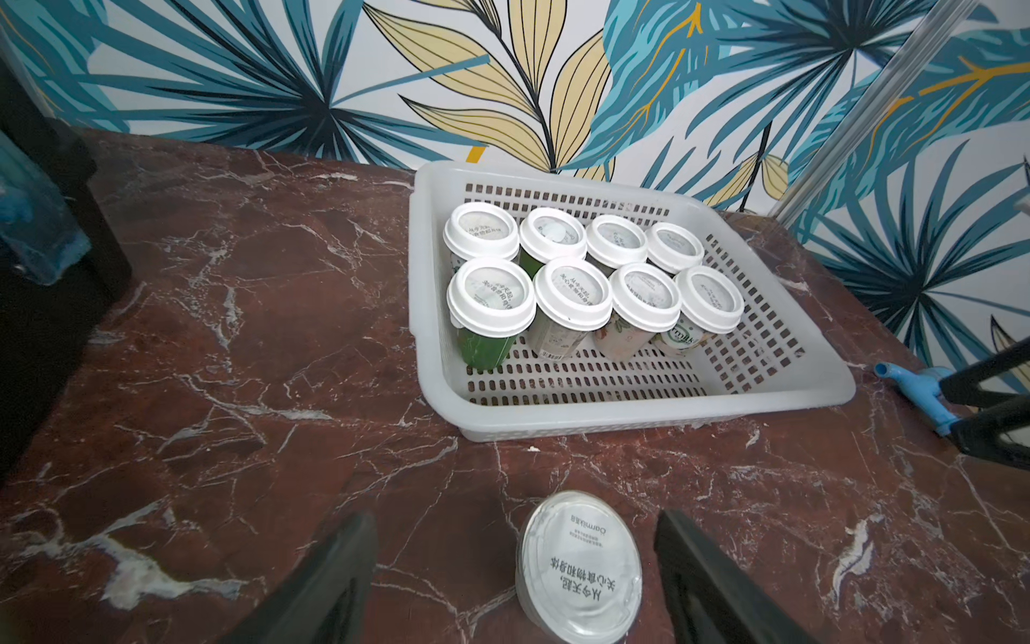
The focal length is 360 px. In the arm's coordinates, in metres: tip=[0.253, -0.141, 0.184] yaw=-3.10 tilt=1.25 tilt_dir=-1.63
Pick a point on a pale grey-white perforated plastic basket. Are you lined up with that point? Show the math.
Pale grey-white perforated plastic basket: pixel (767, 367)
Going straight down, the gripper lands at: (432, 617)
Offset right in the image ≈ 0.282 m
Offset up in the image ≈ 0.178 m
Image right, in the arm's axes = (cos(yaw), sin(yaw)) = (cos(-3.10), sin(-3.10)) = (-0.999, -0.042)
Image up, in the arm's axes = (-sin(yaw), cos(yaw)) = (0.042, -0.999)
Move = offset right * image right + offset up * image up = 0.282 * (-0.999, -0.042) + 0.178 * (0.042, -0.999) = (-0.274, -0.190) m
New position = tip + move = (0.253, -0.141) + (-0.274, -0.190) = (-0.021, -0.331) m
Length of the move = sqrt((-0.274)^2 + (-0.190)^2) = 0.333 m
Lined up (within 0.02 m)? 0.333 >= 0.02, so no
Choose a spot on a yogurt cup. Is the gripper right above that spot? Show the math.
Yogurt cup: pixel (574, 289)
Going straight down, the gripper lands at: (432, 617)
Offset right in the image ≈ 0.083 m
Offset up in the image ≈ 0.213 m
Image right, in the arm's axes = (cos(yaw), sin(yaw)) = (cos(-3.10), sin(-3.10)) = (-0.999, -0.042)
Image up, in the arm's axes = (-sin(yaw), cos(yaw)) = (0.042, -0.999)
Move = offset right * image right + offset up * image up = 0.083 * (-0.999, -0.042) + 0.213 * (0.042, -0.999) = (-0.074, -0.216) m
New position = tip + move = (0.253, -0.141) + (-0.074, -0.216) = (0.179, -0.357) m
Length of the move = sqrt((-0.074)^2 + (-0.216)^2) = 0.228 m
Lined up (within 0.02 m)? 0.228 >= 0.02, so no
